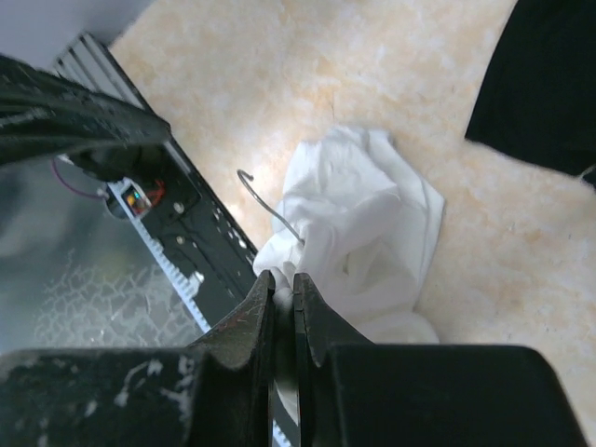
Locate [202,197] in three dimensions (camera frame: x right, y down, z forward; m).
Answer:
(-0.145, -0.044, 0.554)

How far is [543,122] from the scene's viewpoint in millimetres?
420

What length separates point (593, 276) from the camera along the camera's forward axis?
407mm

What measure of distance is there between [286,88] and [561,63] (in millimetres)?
343

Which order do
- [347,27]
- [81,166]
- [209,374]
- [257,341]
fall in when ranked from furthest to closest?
[347,27] > [81,166] > [257,341] > [209,374]

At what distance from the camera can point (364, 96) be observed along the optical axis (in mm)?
504

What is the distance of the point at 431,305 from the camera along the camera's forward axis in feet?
1.48

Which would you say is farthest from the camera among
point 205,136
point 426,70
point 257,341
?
point 205,136

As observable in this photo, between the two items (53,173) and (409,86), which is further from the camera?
(53,173)

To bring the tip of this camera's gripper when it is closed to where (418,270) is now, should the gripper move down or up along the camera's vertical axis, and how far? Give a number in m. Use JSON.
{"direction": "down", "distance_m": 0.034}

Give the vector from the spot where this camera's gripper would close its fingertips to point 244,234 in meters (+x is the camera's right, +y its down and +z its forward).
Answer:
(-0.074, -0.009, 0.384)

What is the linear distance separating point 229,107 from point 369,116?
0.21 m

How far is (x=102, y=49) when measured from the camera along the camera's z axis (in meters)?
0.65

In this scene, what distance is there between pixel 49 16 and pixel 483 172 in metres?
0.73

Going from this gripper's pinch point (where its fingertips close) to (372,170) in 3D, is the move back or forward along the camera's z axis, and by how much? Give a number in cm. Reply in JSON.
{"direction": "forward", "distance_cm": 29.5}

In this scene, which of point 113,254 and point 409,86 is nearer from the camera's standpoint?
point 409,86

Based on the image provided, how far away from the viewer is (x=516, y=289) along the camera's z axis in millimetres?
427

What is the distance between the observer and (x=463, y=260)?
1.464ft

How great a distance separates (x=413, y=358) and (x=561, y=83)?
1.656ft

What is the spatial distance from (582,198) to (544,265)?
0.09 metres

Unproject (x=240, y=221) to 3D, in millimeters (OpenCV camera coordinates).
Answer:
(-84, -8, 535)

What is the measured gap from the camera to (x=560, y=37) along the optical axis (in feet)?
1.36

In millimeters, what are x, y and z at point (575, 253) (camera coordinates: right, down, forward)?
(318, 31, 414)

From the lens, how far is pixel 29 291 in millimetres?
623

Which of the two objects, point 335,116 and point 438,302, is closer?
point 438,302

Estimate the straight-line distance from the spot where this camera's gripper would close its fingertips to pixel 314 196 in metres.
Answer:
0.32

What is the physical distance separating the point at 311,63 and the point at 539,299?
430 mm
